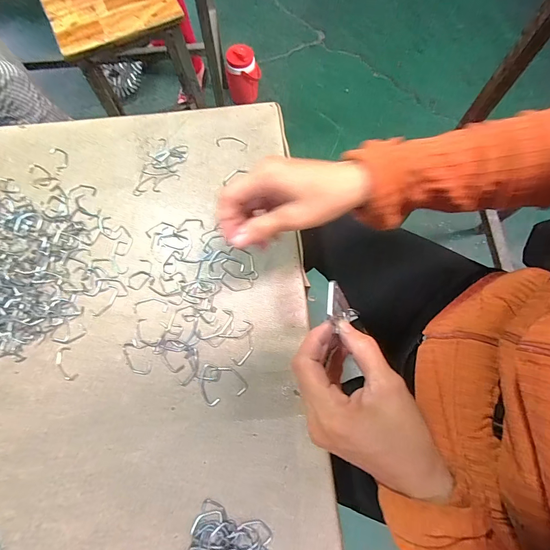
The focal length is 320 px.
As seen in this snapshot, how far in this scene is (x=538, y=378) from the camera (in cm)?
19.5

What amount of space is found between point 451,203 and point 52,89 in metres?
1.564

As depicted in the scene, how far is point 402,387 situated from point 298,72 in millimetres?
1717

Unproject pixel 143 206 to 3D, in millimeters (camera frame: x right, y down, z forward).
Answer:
(-167, -87, 408)

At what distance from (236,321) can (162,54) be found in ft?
3.942

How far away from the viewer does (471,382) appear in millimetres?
296

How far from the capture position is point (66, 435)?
32.7cm

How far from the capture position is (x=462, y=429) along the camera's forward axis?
0.292 m

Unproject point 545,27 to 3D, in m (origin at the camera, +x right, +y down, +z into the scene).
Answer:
(0.427, -0.391, 0.506)

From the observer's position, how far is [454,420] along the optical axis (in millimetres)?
303

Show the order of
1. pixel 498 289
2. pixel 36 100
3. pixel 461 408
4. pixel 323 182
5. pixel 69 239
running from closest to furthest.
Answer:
pixel 323 182, pixel 461 408, pixel 498 289, pixel 69 239, pixel 36 100

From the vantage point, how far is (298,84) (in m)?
1.537

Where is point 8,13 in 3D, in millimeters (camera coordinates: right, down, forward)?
(-1450, -1423, 1746)

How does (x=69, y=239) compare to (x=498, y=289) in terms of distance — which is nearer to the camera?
(x=498, y=289)

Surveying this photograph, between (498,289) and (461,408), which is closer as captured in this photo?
(461,408)

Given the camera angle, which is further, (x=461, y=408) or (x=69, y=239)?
(x=69, y=239)

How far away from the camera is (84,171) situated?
0.425 m

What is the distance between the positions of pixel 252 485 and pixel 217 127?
432 mm

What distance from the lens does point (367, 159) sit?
0.258 metres

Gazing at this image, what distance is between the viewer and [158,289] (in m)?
0.374

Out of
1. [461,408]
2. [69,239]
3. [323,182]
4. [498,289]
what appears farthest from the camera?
[69,239]

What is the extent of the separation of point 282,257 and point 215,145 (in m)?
0.187

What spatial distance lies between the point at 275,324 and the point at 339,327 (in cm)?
13.3
